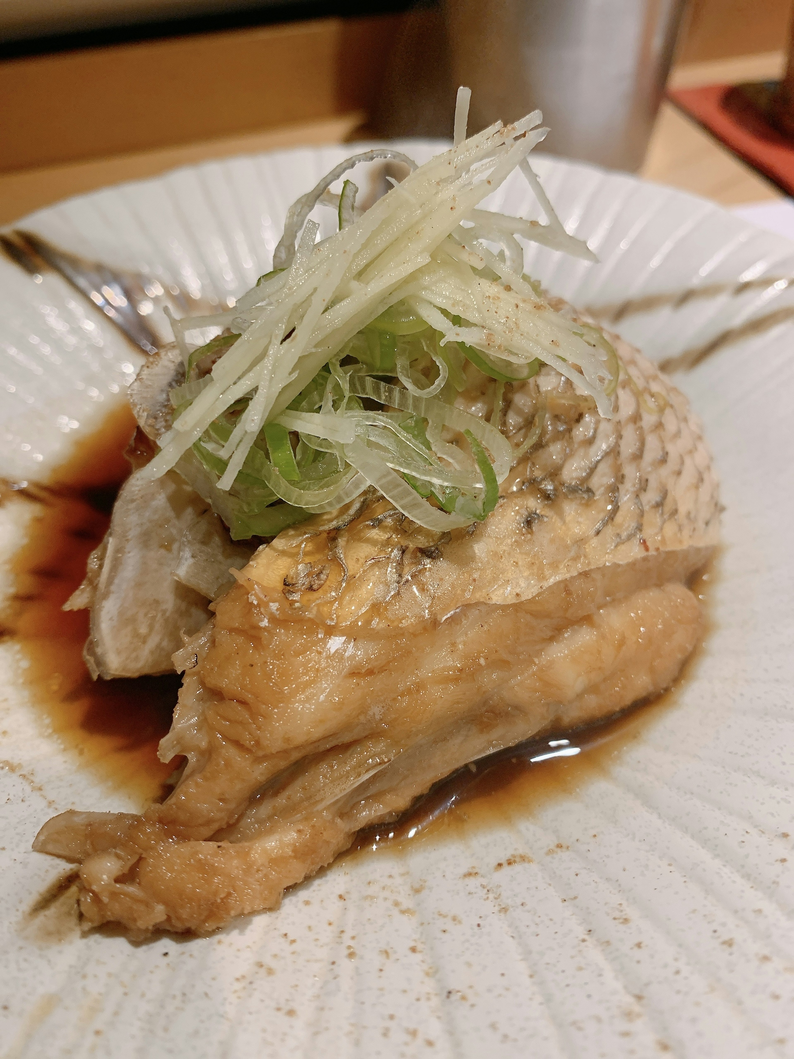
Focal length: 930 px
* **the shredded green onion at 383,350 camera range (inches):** 5.7
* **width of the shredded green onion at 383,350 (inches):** 2.7
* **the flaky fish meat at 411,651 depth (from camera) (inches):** 5.5
